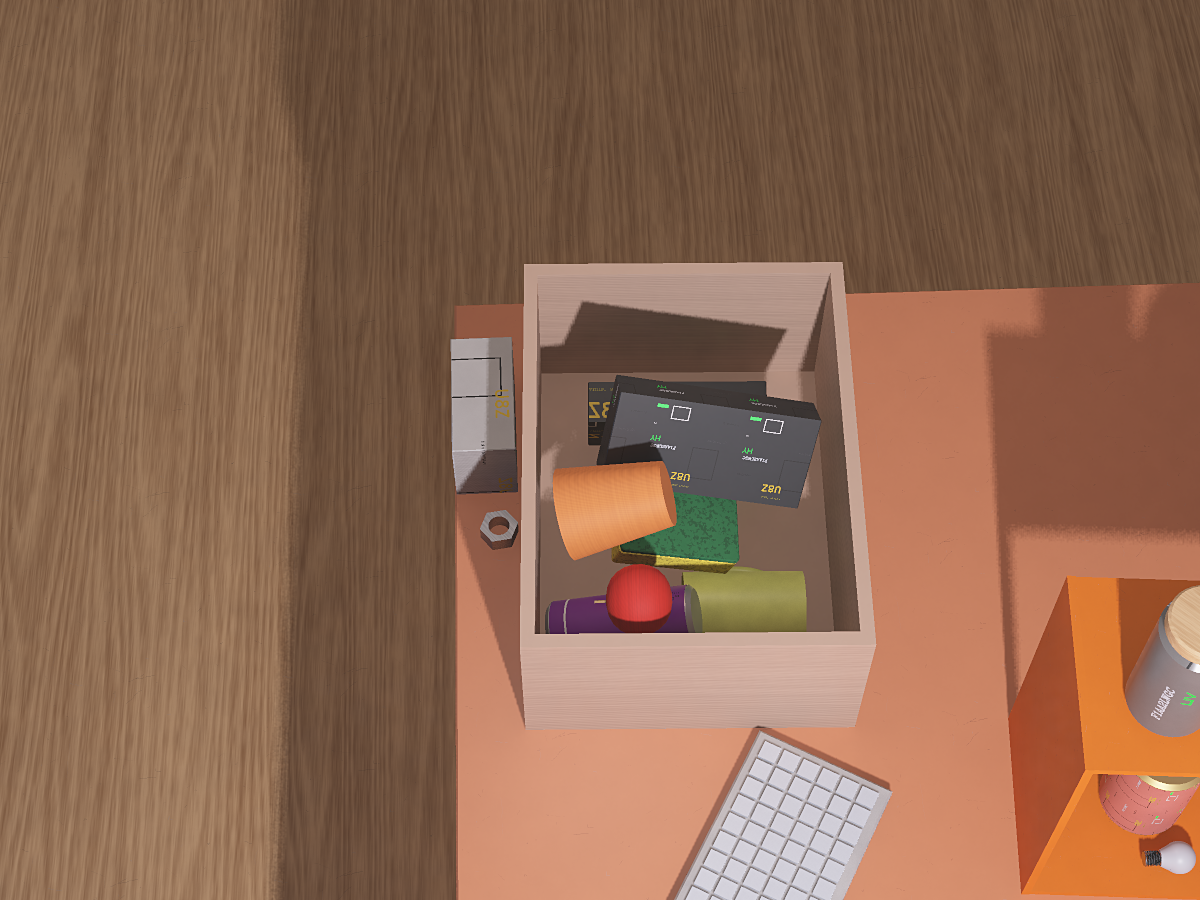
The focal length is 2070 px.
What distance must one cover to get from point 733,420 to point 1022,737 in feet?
1.237

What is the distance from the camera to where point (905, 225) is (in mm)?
3050

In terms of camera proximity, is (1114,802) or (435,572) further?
(435,572)

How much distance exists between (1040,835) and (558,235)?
1.521m

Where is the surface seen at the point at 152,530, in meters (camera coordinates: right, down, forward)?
(-0.601, 0.108, 2.779)

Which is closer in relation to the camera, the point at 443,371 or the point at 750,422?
the point at 750,422

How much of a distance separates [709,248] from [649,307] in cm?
105.8

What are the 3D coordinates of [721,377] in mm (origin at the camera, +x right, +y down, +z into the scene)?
(122, -73, 2081)

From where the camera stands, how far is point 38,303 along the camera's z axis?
2974mm

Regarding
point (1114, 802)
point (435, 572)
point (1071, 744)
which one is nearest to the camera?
point (1071, 744)

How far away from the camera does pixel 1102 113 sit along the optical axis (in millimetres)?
3164

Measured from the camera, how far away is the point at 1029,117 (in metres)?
3.159

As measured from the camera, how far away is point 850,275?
9.851 feet

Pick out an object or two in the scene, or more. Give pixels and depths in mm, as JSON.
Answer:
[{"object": "cup", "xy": [611, 504], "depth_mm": 1779}, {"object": "bulb", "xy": [1171, 857], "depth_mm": 1788}]

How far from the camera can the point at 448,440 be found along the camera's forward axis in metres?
2.854

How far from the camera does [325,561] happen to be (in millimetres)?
2755

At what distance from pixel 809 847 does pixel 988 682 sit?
24.1cm

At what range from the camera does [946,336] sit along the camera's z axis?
211.1cm
